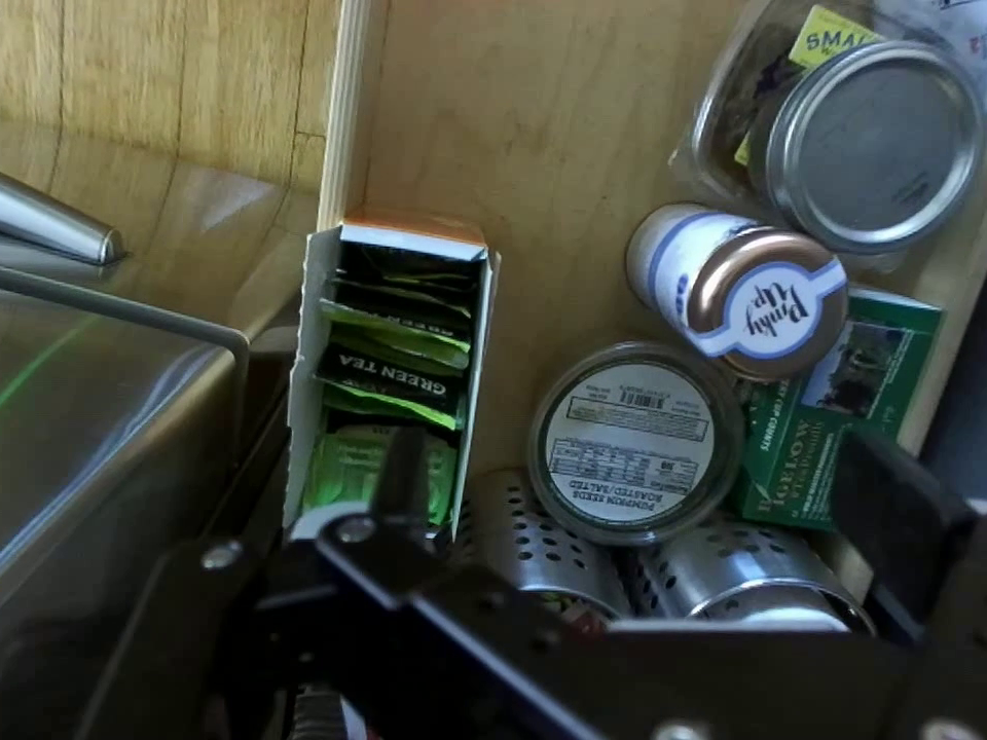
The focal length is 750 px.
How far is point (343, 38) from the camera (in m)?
0.328
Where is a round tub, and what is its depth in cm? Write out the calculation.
Location: (632, 443)
Opposite edges: (529, 430), (740, 460)
Apparent size = √((740 - 529)² + (460 - 430)²) = 213 px
Real size ≈ 11.8 cm
Depth = focal length × real size / apparent size = 750 × 11.8 / 213 = 41.5 cm
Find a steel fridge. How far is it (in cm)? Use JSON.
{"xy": [28, 464], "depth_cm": 23.7}
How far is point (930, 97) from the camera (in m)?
0.319
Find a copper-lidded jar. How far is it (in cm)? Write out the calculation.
Location: (776, 309)
Opposite edges: (701, 353), (766, 226)
Apparent size = √((766 - 701)² + (353 - 226)²) = 143 px
Real size ≈ 6.0 cm
Depth = focal length × real size / apparent size = 750 × 6.0 / 143 = 31.5 cm
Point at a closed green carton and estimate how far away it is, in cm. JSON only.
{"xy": [807, 443], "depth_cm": 40.3}
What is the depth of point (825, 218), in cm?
33.1
